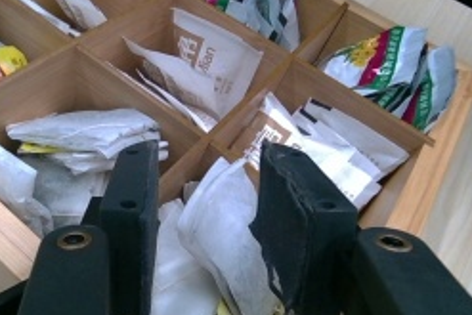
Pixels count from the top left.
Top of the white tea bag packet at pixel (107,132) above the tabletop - 8.4cm
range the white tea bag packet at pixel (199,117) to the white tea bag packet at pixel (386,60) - 9.8cm
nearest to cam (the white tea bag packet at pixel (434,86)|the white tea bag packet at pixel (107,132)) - the white tea bag packet at pixel (107,132)
